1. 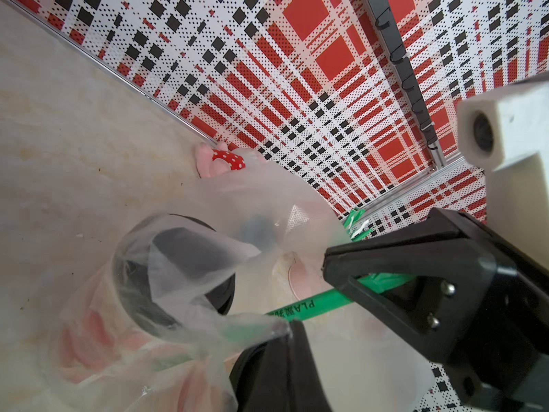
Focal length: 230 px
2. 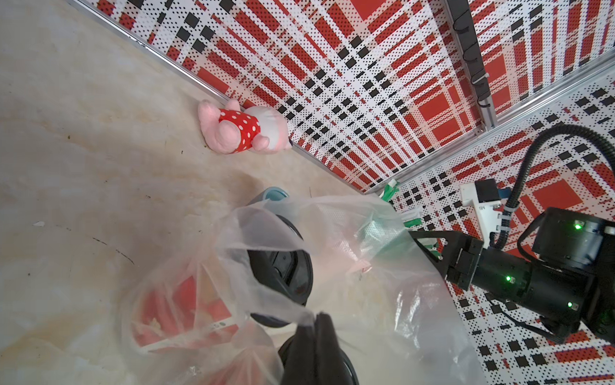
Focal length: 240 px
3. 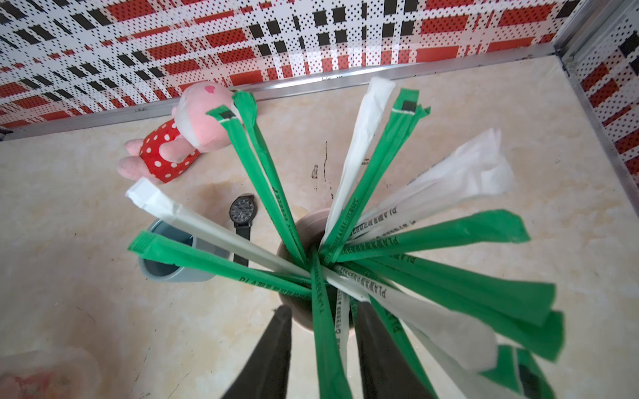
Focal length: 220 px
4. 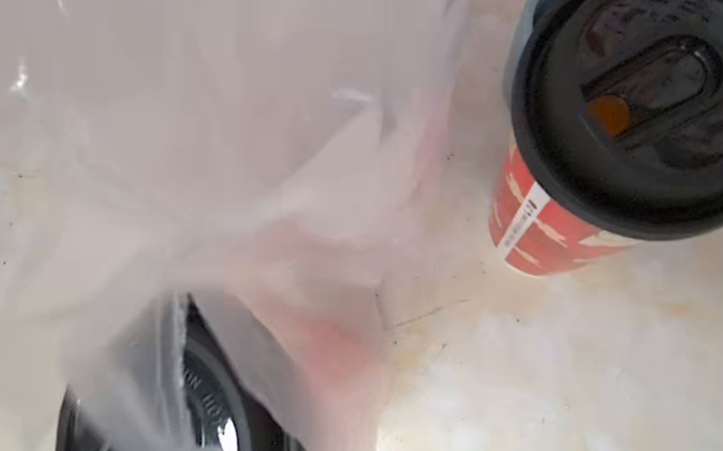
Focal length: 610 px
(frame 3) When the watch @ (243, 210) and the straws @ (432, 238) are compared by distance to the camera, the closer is the straws.
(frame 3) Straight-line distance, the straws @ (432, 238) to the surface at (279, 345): 9.3 cm.
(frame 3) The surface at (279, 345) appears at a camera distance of 7.2 cm.
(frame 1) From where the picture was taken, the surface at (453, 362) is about 11.4 cm away.
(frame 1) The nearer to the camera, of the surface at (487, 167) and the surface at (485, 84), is the surface at (487, 167).
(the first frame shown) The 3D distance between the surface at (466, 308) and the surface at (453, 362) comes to 3.1 cm.
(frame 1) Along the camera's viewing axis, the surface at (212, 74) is 53.5 cm out.
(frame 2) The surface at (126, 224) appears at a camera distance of 28.4 cm.
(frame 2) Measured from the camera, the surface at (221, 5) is 43.7 cm away.
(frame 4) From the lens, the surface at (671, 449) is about 35.2 cm away.
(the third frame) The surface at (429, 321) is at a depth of 9.2 cm.
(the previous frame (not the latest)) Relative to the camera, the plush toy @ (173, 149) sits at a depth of 31.4 cm.
